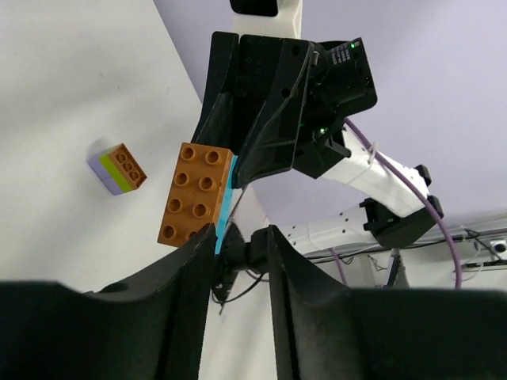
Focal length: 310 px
Question: Forward distance along the approach axis, fingertips to the orange brick near (203, 166)?
Options: 0.02 metres | 0.05 metres
Answer: 0.05 metres

Question: Which way is the orange brick near (203, 166), left or right of the gripper jaws?
Options: right | left
Answer: left

